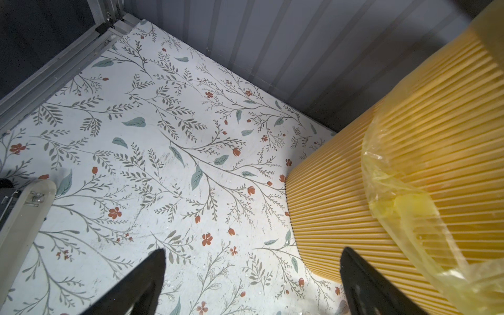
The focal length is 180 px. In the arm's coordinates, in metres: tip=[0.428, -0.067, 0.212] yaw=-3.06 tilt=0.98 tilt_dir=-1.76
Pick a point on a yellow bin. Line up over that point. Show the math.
Yellow bin: at (436, 128)
Spot straight below the gripper: (200, 256)
Error right in the image ≈ 0.133 m
Error up in the image ≈ 0.081 m
Image right, in the arm's axes = (cos(yaw), sin(yaw)) = (cos(-3.06), sin(-3.06)) = (-0.997, -0.082)
Image up, in the arm's axes = (-sin(yaw), cos(yaw)) = (0.082, -0.997)
Move = error right * image right + error up * image up = 0.133 * (-0.997, -0.082) + 0.081 * (0.082, -0.997) = (-0.126, -0.092) m
New position = tip + move = (0.428, -0.067) + (-0.126, -0.092) = (0.302, -0.159) m
Length of the move = sqrt((-0.126)^2 + (-0.092)^2) = 0.156 m
Lined up to begin with (within 0.02 m)? 0.156 >= 0.02, so no
